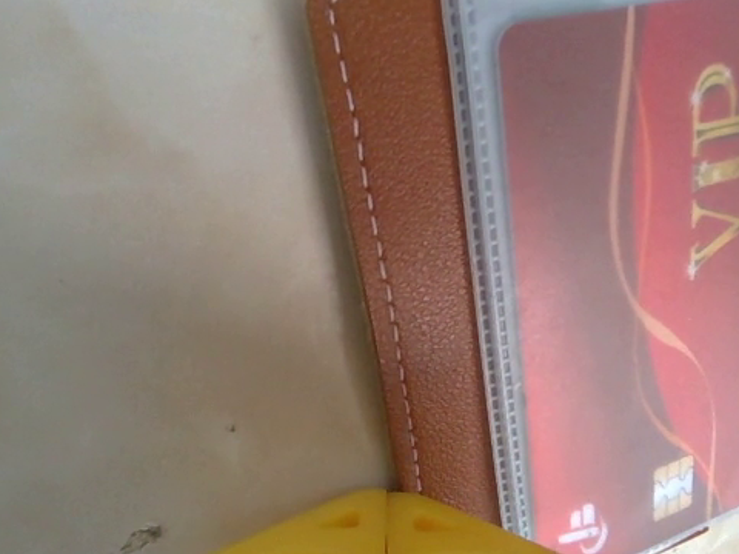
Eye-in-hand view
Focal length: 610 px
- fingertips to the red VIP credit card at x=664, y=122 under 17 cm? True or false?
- true
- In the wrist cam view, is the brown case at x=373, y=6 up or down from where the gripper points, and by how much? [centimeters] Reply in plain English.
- Estimate: 7.2 cm up.
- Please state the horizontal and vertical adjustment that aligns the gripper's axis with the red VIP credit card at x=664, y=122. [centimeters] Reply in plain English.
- It's 3.6 cm to the right and 5.8 cm up.
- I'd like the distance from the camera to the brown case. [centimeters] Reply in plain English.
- It's about 6.6 cm away.
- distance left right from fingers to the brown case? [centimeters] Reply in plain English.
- 0.2 cm to the left.
